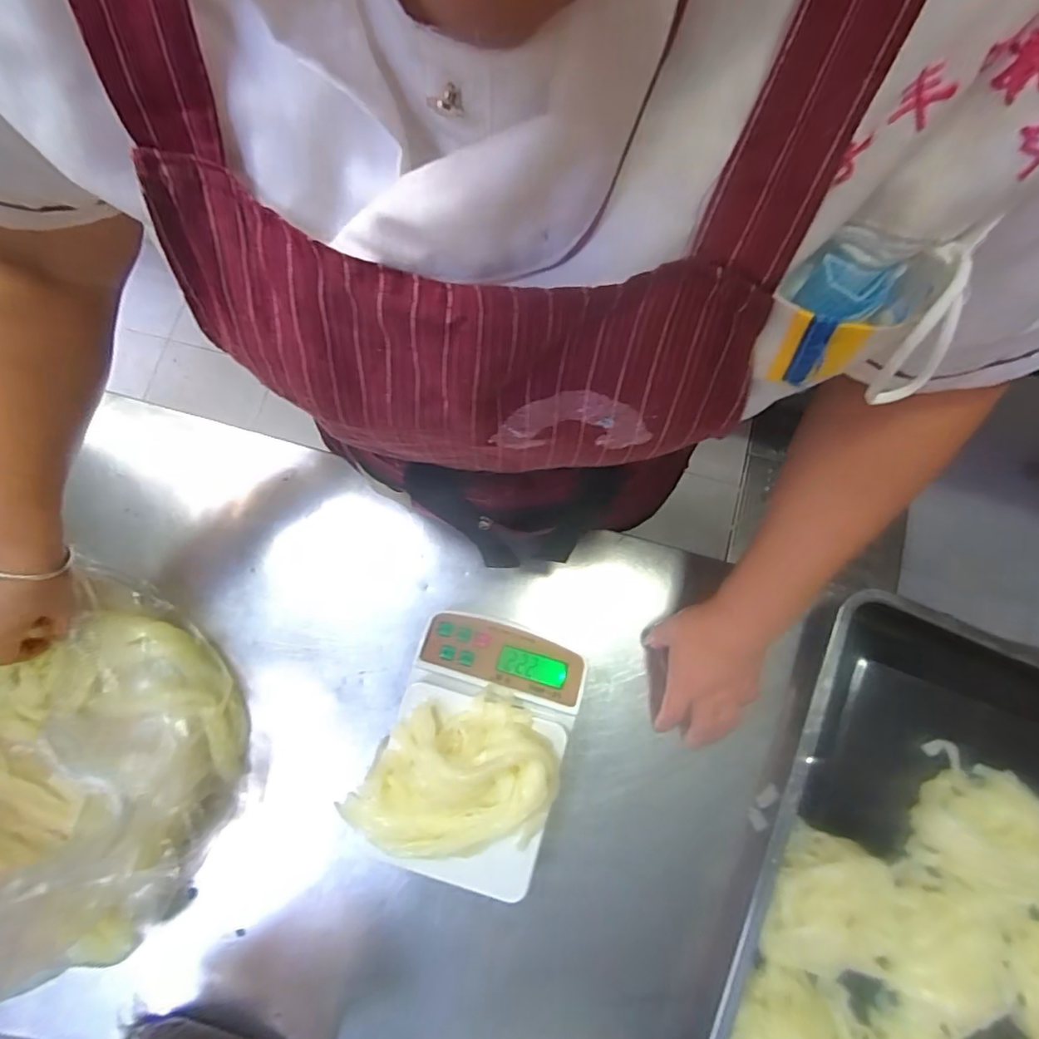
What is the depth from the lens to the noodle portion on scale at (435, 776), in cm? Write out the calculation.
Edge pixels: (346, 797), (555, 797)
True span across the line of sight ≈ 17.3 cm
Apparent span = 555 - 346 = 209 px
Focal length ≈ 550 px
Depth = focal length · true span / apparent span = 550 · 17.3 / 209 = 45.5 cm
